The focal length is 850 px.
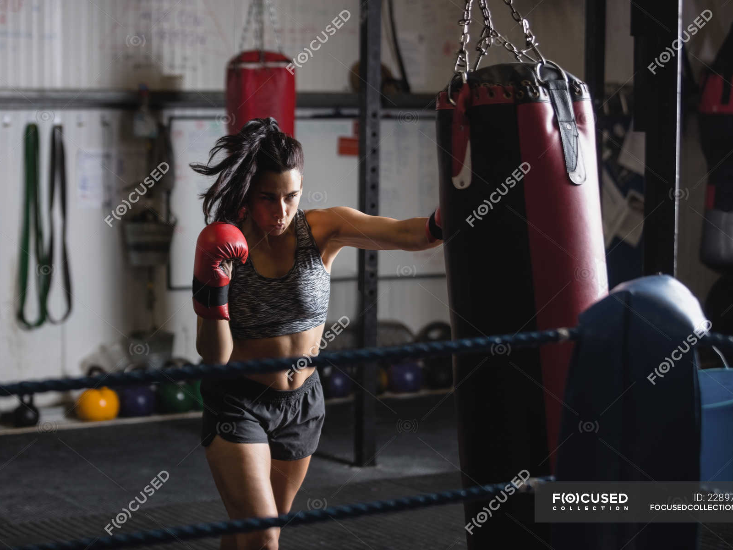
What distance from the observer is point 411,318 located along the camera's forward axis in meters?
6.85

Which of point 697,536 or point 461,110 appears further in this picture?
point 461,110

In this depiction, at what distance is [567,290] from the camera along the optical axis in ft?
7.13

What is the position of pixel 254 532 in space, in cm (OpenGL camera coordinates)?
(-31, -71, -234)

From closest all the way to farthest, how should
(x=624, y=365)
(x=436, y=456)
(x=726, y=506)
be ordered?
(x=624, y=365) < (x=726, y=506) < (x=436, y=456)

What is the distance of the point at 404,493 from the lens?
425cm

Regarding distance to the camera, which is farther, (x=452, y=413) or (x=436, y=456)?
(x=452, y=413)

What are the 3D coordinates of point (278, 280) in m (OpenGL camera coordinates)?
(-0.27, -0.02, -2.59)

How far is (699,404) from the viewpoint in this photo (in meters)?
1.54

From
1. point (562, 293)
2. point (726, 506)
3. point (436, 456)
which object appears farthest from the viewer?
point (436, 456)

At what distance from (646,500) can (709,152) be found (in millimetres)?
5124

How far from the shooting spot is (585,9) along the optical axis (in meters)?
4.84

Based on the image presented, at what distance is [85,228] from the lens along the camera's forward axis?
581cm

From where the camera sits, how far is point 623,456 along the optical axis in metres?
1.52

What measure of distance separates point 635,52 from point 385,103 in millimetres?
3194

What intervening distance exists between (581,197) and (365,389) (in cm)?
258

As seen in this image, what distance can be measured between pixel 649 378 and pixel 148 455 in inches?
156

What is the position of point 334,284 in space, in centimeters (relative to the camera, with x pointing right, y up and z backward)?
(-24, -7, -645)

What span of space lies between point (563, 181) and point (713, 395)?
1786mm

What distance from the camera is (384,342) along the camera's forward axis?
21.5 ft

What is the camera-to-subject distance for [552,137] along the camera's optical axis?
86.5 inches

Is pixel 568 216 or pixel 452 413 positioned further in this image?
pixel 452 413

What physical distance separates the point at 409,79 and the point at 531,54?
1.08m
